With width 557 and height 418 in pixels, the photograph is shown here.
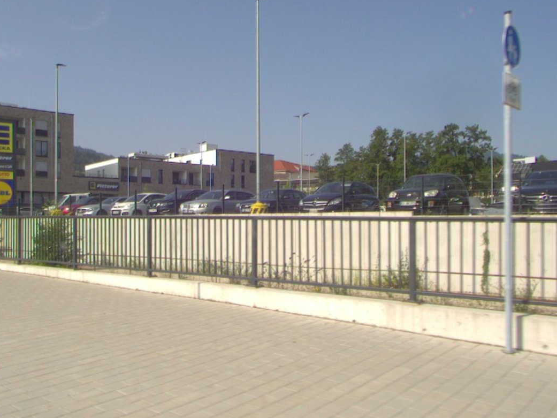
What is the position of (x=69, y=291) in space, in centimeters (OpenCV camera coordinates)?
(-369, 140, 893)

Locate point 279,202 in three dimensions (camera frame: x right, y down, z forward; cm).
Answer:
(-2, -23, 1850)

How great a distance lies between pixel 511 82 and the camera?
18.1 ft

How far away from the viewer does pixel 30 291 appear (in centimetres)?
887

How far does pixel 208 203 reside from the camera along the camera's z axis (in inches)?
849

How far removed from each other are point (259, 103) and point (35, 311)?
1373cm

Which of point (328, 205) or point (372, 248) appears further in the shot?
point (328, 205)

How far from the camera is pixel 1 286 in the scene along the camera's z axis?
9434 mm

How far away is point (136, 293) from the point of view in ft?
29.0

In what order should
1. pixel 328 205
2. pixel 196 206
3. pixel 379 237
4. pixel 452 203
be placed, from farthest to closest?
pixel 196 206, pixel 328 205, pixel 379 237, pixel 452 203

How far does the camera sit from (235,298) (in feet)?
25.9

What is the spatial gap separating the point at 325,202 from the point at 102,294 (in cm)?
1097

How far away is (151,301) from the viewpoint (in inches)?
315

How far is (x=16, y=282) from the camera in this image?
395 inches

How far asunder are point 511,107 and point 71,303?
253 inches

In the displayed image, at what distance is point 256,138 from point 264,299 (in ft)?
41.0

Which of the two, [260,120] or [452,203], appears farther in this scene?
[260,120]

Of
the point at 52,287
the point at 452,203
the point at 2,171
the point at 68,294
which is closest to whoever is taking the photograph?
the point at 68,294

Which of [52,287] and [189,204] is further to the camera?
[189,204]

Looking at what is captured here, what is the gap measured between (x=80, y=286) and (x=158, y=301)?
2.44 metres

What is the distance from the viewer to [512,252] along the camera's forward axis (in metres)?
14.2

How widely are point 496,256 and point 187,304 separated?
31.7ft

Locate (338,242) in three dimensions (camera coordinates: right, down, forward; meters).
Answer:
(1.86, 1.03, 17.04)
